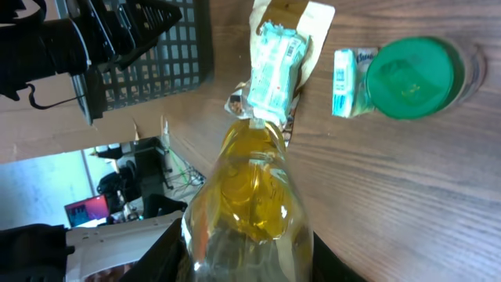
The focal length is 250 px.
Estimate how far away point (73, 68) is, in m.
0.294
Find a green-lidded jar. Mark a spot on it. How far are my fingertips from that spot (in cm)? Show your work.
Where the fingertips would meet: pixel (247, 232), depth ≈ 9.5 cm
Green-lidded jar: pixel (427, 70), depth ≈ 18.8 cm
Ahead = object depth - fingertip depth = 18.8 - 9.5 = 9.3 cm
Right of the fingertips ≈ 13.4 cm
Down from the fingertips ≈ -8.7 cm
Distance = sqrt(ahead^2 + right^2 + down^2) = sqrt(9.3^2 + 13.4^2 + (-8.7)^2) = 18.5 cm
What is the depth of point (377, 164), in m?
0.322
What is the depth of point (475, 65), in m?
0.202
